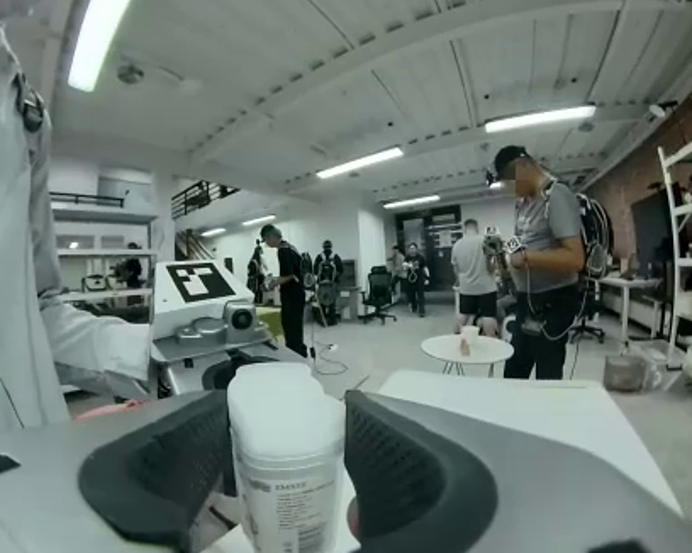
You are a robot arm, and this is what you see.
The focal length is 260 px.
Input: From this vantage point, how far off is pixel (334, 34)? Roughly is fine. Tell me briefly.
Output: 1.6m from the camera.
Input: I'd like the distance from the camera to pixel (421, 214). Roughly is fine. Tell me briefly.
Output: I'd estimate 5.8m.
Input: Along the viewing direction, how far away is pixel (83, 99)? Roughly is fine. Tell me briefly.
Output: The depth is 1.4m.
